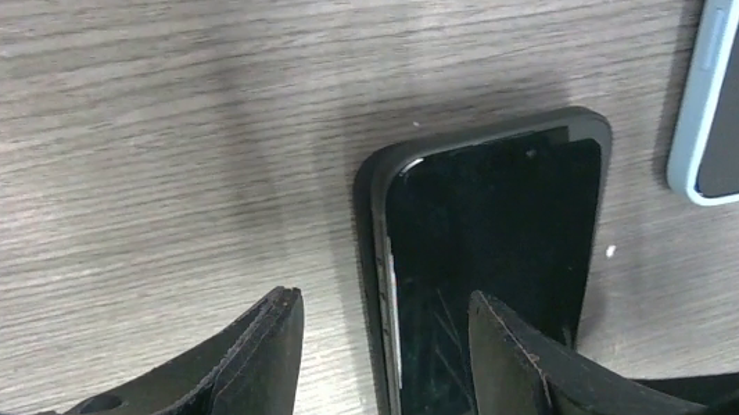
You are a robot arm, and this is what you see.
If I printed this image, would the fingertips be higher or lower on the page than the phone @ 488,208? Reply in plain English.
The fingertips are lower in the image.
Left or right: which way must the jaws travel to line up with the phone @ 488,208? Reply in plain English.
The phone @ 488,208? right.
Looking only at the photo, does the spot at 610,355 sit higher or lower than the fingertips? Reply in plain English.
In the photo, the spot at 610,355 appears lower than the fingertips.
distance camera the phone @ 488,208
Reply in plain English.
Roughly 15.5 cm.
